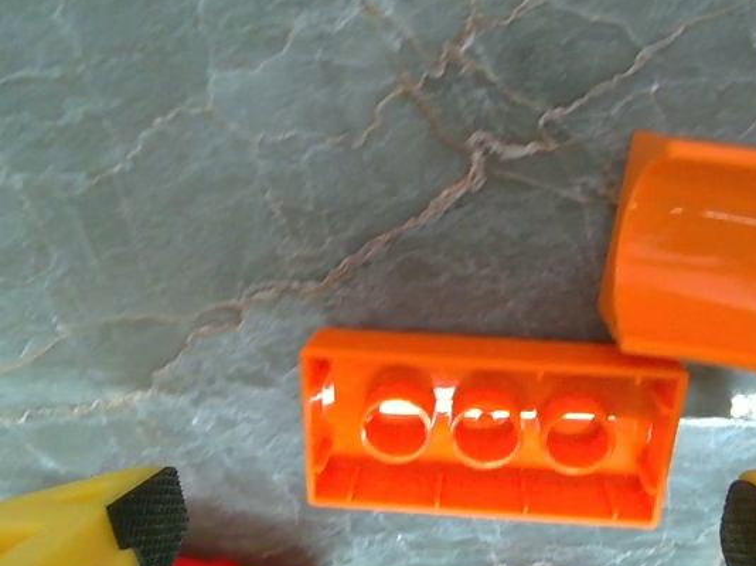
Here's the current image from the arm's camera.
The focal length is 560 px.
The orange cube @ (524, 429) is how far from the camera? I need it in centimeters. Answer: 10.6cm
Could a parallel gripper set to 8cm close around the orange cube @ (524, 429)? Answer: yes
